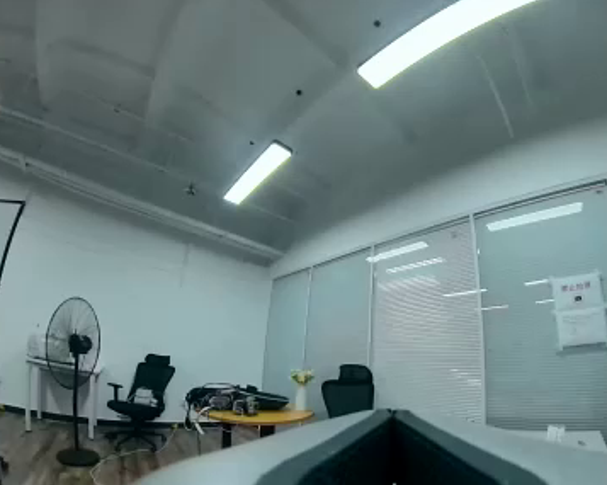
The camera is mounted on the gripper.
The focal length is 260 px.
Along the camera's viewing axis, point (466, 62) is 1.73 m out.
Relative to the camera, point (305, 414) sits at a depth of 1.72 m.
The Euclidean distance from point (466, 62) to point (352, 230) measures 2.03 m.
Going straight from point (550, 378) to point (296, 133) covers 3.28 m.
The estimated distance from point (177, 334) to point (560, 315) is 4.06 m.
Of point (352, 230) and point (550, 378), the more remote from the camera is point (352, 230).
